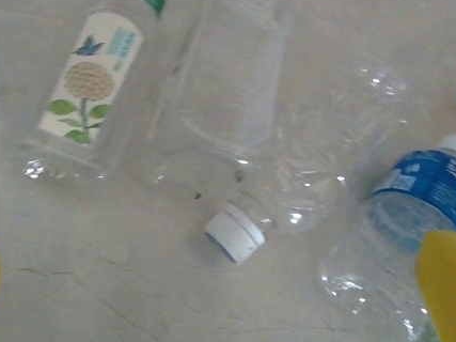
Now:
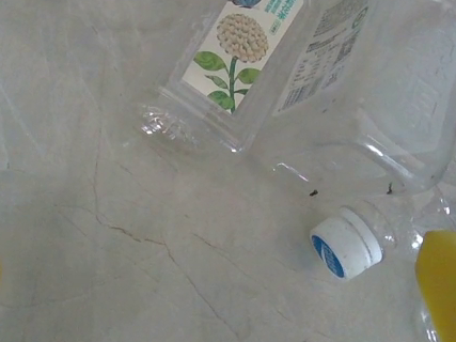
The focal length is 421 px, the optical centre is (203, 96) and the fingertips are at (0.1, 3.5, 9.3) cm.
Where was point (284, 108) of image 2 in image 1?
[155, 129]
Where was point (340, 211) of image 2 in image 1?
[224, 205]
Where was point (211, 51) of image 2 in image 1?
[62, 99]
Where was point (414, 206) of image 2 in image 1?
[280, 187]
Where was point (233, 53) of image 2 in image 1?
[82, 96]
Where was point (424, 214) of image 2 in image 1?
[288, 191]
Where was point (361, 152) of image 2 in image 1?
[198, 153]
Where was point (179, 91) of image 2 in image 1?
[39, 138]
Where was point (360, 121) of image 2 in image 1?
[186, 128]
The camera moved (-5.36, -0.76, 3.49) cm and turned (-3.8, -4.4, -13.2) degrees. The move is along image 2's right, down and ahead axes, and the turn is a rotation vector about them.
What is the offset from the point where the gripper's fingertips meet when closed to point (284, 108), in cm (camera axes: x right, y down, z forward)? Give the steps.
Match in image 1: (155, 129)
Lens distortion: small
With the camera's turn undone = (155, 129) rotated by (3.8, 4.4, 13.2) degrees = (184, 93)
Parallax in x = 184 - 284 = -100 px
Pixels from centre = 184 - 203 = -19 px
Depth = (focal length × move right - pixels from centre × move ahead) / parallax = (421 × (-5.36) - (-19) × 3.49) / (-100) = (-2256.56 - (-66.31)) / (-100) = -2190.25 / (-100) = 21.9 cm
Right of the camera = (x - centre x) × depth / focal length = (284 - 203) × 21.9 / 421 = 4.2 cm
Down from the camera = (y - centre y) × depth / focal length = (108 - 96) × 21.9 / 421 = 0.6 cm
Offset = (right, down, depth) - fingertips = (4.2, 0.6, 21.9) - (0.1, 3.5, 9.3) = (4.1, -2.9, 12.6) cm
Between the fingers? no
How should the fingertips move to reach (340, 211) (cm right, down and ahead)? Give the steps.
Match in image 1: (224, 205)
Lens distortion: small
With the camera's turn undone = (224, 205) rotated by (3.8, 4.4, 13.2) degrees = (234, 182)
Parallax in x = 234 - 340 = -106 px
Pixels from centre = 234 - 203 = 31 px
Depth = (focal length × move right - pixels from centre × move ahead) / parallax = (421 × (-5.36) - 31 × 3.49) / (-106) = (-2256.56 - 108.19) / (-106) = -2364.75 / (-106) = 22.3 cm
Right of the camera = (x - centre x) × depth / focal length = (340 - 203) × 22.3 / 421 = 7.3 cm
Down from the camera = (y - centre y) × depth / focal length = (211 - 96) × 22.3 / 421 = 6.1 cm
Offset = (right, down, depth) - fingertips = (7.3, 6.1, 22.3) - (0.1, 3.5, 9.3) = (7.2, 2.6, 13.0) cm
Between the fingers? no
